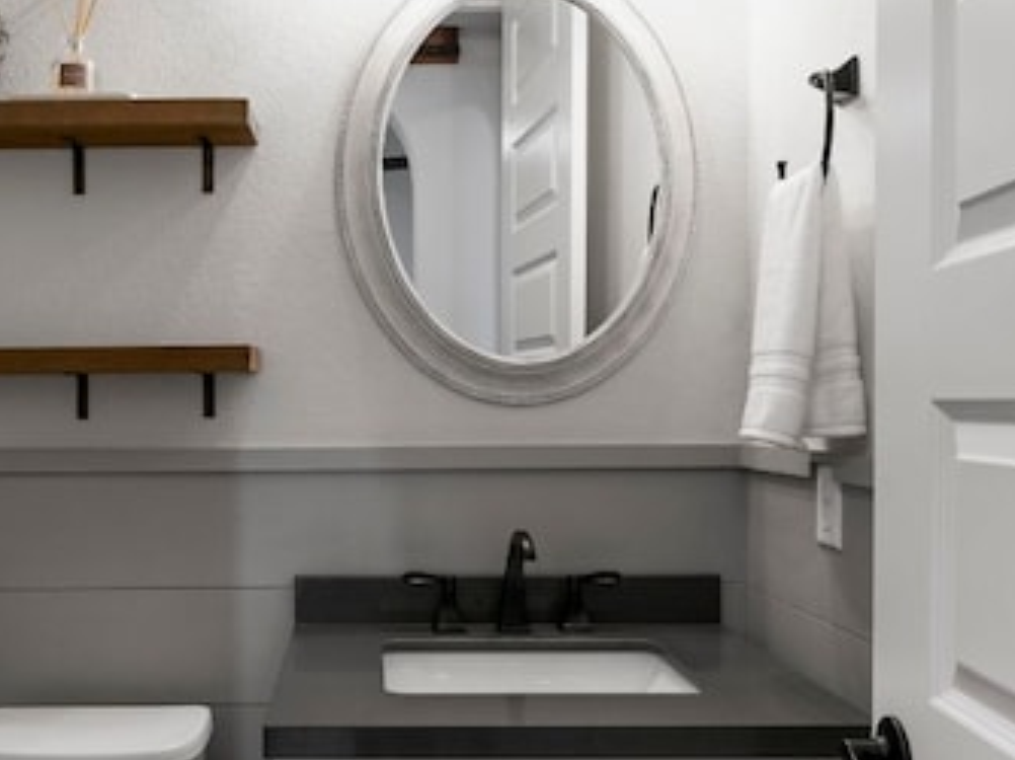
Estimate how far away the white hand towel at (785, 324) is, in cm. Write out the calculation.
Opposite edges: (799, 169), (771, 446)
Actual size ~ 37.2 cm
Apparent size = sqrt((799 - 771)**2 + (446 - 169)**2) = 278 px
Focal length ~ 1170 px
Depth = focal length * actual size / apparent size = 1170 * 37.2 / 278 = 156.6 cm
